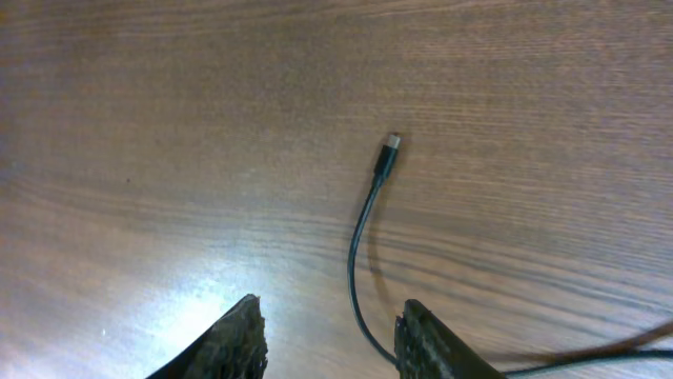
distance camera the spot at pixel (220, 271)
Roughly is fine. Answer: 28 cm
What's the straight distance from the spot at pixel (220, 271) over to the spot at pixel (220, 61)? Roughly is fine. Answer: 17 cm
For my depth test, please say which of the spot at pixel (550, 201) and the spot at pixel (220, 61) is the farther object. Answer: the spot at pixel (220, 61)
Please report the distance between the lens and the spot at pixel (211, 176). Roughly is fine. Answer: 28 cm
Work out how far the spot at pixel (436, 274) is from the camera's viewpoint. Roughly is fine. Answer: 21 cm
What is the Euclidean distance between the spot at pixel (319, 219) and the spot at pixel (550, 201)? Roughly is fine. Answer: 14 cm
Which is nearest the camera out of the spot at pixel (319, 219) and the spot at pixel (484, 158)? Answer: the spot at pixel (484, 158)
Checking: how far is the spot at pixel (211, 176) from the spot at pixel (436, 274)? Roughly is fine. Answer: 19 cm
